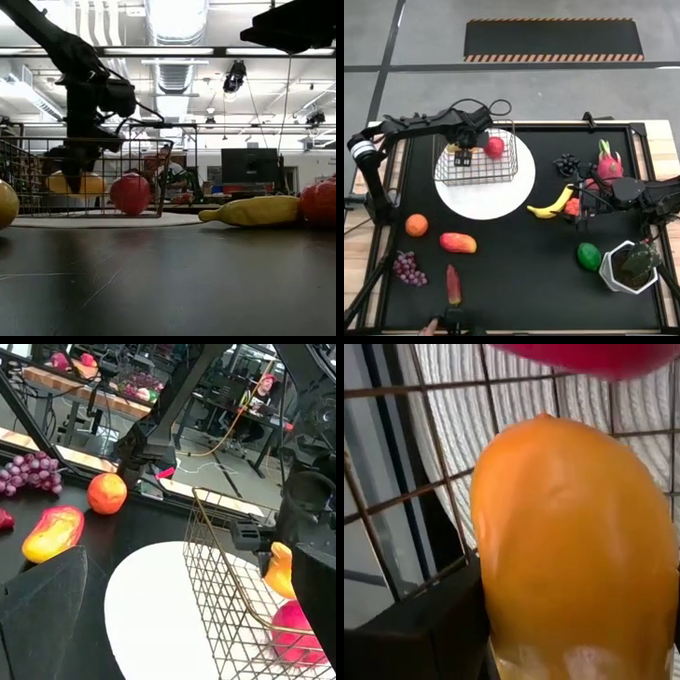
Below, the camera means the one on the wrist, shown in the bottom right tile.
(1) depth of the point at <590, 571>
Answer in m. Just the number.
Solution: 0.071
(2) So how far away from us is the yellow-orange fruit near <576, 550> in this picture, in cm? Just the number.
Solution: 7.1
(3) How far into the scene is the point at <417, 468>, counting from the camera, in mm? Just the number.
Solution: 178
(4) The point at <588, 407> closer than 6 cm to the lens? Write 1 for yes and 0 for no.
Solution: 0
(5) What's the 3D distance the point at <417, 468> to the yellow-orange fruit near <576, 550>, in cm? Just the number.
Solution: 13.1
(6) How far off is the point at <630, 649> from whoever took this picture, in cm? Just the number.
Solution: 7.3
